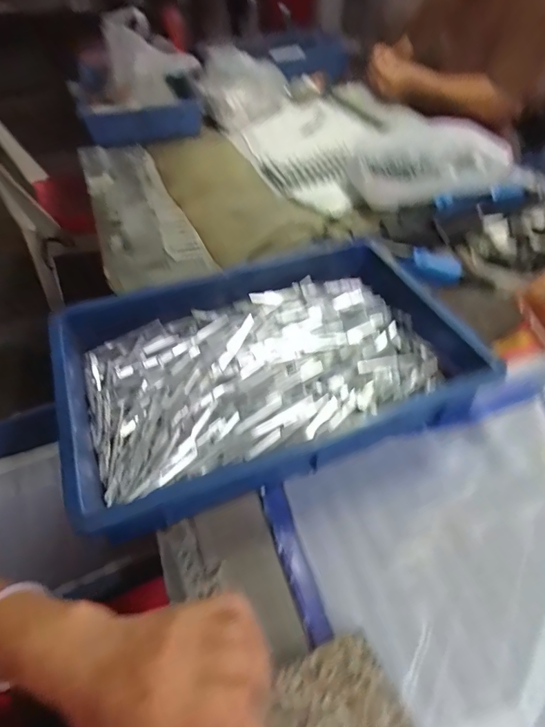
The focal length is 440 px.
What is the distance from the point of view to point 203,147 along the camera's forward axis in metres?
1.03

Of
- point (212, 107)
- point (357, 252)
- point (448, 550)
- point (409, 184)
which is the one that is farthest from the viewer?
point (212, 107)

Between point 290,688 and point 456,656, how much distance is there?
13.8 centimetres

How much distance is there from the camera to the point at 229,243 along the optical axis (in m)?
0.95

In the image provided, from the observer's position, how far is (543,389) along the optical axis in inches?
20.19

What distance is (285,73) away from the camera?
4.256 ft

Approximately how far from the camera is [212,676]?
0.23 m

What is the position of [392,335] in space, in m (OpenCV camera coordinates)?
(0.152, -0.035, 0.553)

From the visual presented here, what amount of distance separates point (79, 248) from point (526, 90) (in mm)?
1267

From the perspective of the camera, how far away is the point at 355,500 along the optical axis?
0.43 m

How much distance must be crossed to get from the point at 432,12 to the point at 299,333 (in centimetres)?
105.1

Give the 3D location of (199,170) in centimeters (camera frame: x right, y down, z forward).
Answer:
(-16.6, -43.7, 99.1)

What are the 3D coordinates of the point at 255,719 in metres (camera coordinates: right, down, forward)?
(-0.009, 0.181, 0.223)

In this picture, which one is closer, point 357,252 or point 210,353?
point 210,353

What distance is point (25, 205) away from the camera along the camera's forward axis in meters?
1.38

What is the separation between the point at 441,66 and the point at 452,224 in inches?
28.16

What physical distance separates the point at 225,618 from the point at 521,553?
29.0 cm

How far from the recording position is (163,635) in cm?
24.9

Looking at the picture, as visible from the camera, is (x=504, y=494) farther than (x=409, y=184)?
No

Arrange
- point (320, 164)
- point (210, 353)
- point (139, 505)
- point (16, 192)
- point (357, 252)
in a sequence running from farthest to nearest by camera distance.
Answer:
point (16, 192) > point (320, 164) > point (357, 252) > point (210, 353) > point (139, 505)

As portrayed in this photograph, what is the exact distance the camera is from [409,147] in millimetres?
906

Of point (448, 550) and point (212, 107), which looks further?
point (212, 107)

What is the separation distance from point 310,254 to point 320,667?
18.17 inches
